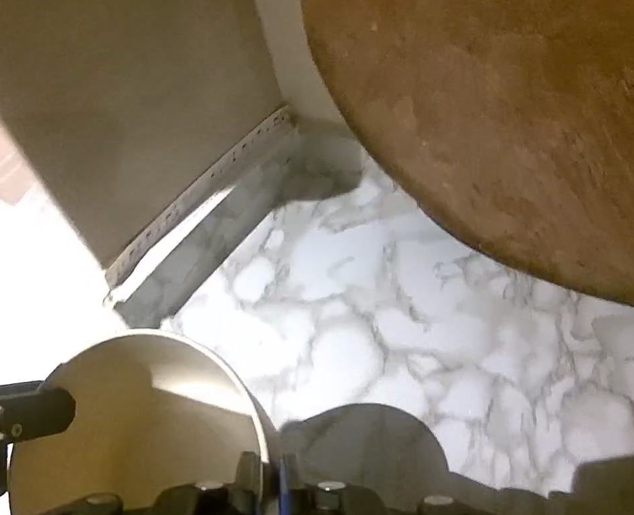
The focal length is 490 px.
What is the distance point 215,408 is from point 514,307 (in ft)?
0.87

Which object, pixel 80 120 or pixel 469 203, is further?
pixel 469 203

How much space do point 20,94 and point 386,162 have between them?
0.25 m

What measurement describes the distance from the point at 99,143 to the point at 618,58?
0.33 m

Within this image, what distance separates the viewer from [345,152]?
459 millimetres

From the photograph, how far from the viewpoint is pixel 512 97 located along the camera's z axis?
0.27 m

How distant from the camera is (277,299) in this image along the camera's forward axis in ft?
1.32

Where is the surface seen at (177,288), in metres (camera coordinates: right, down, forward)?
(-0.118, 0.025, 0.409)

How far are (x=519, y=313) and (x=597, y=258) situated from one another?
0.249ft

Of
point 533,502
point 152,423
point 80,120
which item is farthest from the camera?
point 80,120

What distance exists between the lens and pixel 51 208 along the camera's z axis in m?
0.32

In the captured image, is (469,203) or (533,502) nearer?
(533,502)

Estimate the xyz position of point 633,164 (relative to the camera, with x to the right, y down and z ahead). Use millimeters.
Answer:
(190, -64, 253)

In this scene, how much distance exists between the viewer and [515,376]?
0.33m

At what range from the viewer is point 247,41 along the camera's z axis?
0.40 m

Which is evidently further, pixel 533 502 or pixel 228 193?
pixel 228 193

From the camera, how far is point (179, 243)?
1.292ft

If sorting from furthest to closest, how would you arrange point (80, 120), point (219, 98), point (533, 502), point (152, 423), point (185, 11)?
point (219, 98) > point (185, 11) > point (80, 120) > point (533, 502) > point (152, 423)

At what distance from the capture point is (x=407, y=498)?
28.1 cm

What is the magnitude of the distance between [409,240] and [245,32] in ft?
0.74

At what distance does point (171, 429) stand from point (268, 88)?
1.133 ft

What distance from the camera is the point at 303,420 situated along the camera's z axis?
32.8 cm

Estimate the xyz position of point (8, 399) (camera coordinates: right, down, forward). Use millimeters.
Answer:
(-110, 47, 147)
